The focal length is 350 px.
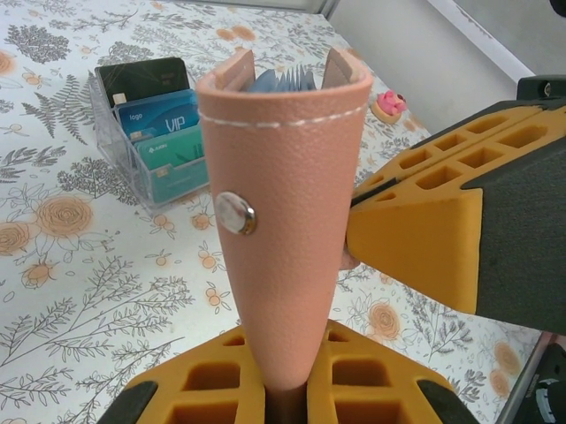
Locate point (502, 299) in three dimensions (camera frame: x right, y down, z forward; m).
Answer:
(0.056, 0.022, 0.087)

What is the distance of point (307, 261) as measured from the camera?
4.9cm

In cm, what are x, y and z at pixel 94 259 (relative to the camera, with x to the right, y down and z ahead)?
(-15.2, 3.9, 28.4)

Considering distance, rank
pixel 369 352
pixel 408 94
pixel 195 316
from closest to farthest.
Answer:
pixel 369 352 → pixel 195 316 → pixel 408 94

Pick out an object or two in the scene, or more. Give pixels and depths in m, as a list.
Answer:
- card holder [164,140]: 0.319 m

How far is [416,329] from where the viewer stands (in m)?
0.39

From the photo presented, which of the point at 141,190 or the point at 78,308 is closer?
the point at 78,308

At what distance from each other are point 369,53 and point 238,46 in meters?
0.39

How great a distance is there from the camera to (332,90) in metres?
0.04

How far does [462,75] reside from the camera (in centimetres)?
68.4

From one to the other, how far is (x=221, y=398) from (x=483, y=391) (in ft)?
1.40

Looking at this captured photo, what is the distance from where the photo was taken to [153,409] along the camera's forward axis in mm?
55

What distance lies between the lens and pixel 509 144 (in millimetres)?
95

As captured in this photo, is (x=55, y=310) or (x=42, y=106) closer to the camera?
(x=55, y=310)

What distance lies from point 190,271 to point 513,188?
277 mm

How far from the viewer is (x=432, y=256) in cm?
9.0

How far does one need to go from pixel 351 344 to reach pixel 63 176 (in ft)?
1.06

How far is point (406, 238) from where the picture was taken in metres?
0.09
